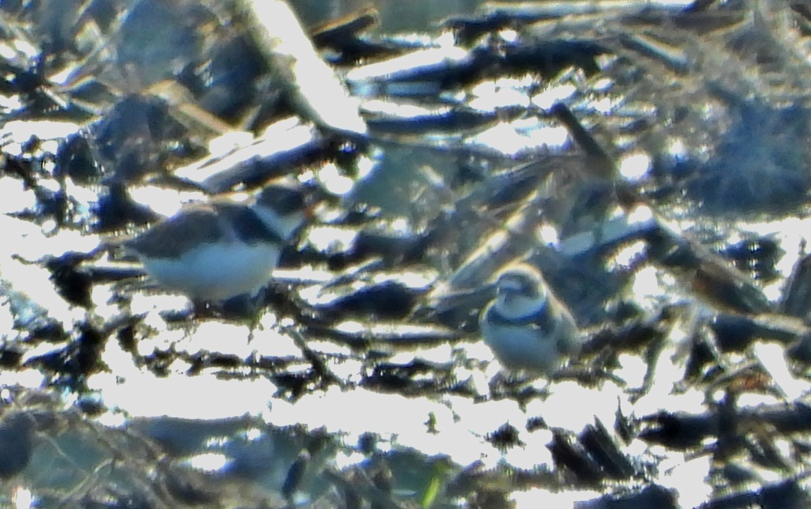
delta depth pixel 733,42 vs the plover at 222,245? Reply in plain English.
Depth difference is 20 centimeters.
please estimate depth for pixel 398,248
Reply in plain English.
Depth: 134 centimeters.
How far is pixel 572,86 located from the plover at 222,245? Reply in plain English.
38 centimeters
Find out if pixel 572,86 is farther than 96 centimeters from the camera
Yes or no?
yes
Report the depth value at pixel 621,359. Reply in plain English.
Pixel 621,359 sits about 133 centimeters away.
